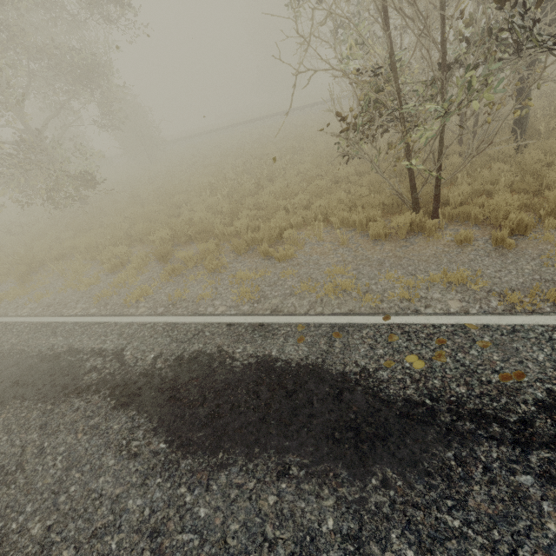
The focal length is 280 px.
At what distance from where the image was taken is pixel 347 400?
3.21 m

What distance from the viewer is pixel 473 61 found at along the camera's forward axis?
190 inches

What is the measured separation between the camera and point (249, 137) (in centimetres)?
2258

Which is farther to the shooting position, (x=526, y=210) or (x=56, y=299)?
(x=56, y=299)

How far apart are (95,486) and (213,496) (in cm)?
142

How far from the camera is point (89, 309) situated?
667 centimetres

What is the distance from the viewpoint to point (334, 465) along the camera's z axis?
2.70 meters

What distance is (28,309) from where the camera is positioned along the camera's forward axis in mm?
7480

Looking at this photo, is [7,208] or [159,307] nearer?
[159,307]

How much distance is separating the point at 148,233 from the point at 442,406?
9.08m

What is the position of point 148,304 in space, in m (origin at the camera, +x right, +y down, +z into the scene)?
(-2.95, 0.60, 6.30)

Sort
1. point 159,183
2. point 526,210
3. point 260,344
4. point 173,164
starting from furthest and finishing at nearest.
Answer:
point 173,164 → point 159,183 → point 526,210 → point 260,344

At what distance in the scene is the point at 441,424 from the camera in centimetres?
278

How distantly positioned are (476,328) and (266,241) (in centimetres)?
477

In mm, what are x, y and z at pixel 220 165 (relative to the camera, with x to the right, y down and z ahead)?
(-3155, -6143, 15180)

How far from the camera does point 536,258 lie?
4613 millimetres

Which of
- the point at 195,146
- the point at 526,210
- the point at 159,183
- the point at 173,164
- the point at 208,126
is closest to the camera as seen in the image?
the point at 526,210

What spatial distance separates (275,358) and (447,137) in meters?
10.7

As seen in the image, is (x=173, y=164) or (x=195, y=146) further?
(x=195, y=146)

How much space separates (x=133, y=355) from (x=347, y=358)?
3546mm

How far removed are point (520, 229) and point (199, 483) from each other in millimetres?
6541

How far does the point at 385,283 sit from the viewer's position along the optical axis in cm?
500

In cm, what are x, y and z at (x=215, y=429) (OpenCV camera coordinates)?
(-73, 179, 328)
